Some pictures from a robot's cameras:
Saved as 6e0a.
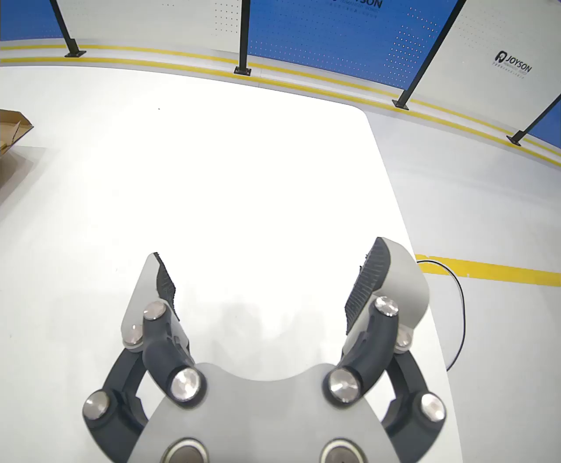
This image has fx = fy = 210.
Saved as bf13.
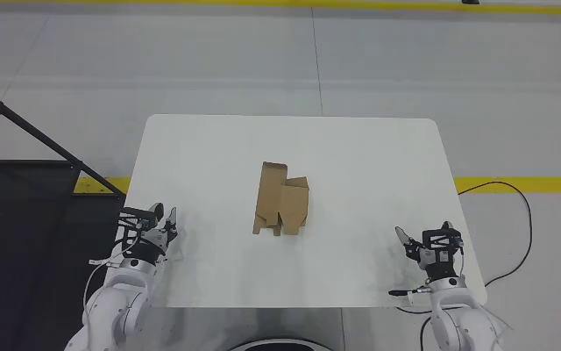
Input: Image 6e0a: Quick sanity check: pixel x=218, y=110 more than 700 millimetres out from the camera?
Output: Nope
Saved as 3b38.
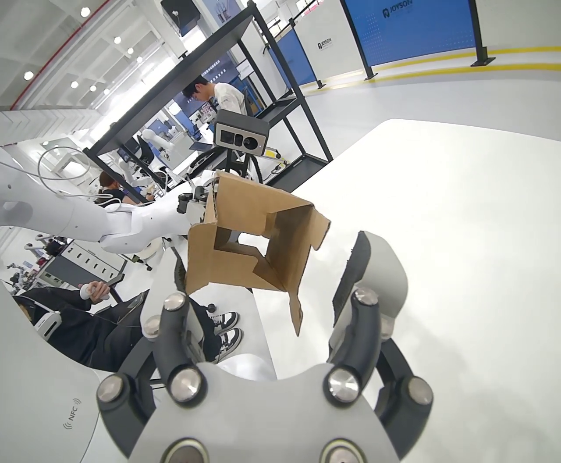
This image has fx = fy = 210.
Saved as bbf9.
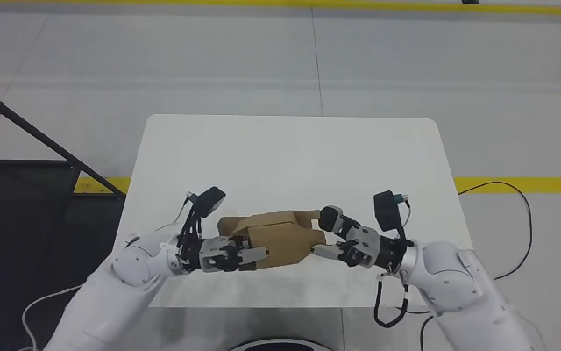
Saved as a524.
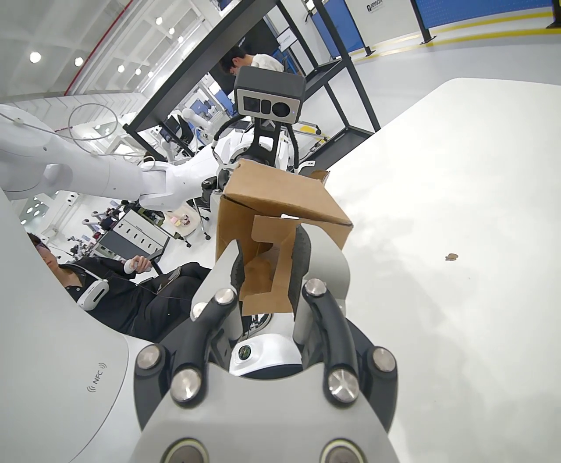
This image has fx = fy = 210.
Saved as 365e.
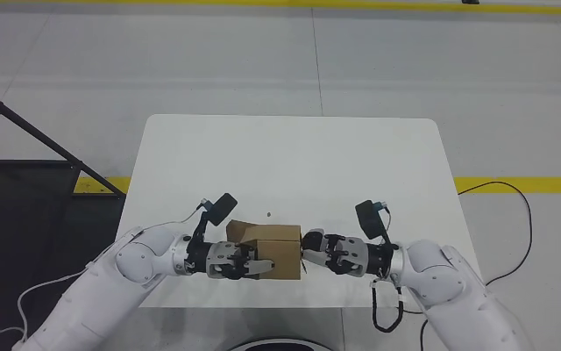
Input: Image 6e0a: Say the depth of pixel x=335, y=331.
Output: Its depth is about 192 millimetres.
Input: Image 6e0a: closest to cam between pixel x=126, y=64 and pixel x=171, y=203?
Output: Pretty sure it's pixel x=171, y=203.
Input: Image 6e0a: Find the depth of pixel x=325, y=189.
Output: It's roughly 289 millimetres from the lens.
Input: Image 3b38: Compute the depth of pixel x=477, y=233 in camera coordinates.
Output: 283 millimetres.
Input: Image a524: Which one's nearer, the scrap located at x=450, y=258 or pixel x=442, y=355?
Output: That's pixel x=442, y=355.
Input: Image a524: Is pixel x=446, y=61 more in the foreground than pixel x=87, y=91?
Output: Yep
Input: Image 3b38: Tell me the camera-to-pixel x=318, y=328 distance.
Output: Somewhere near 333 millimetres.
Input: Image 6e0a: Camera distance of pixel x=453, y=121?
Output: Depth: 1788 millimetres.
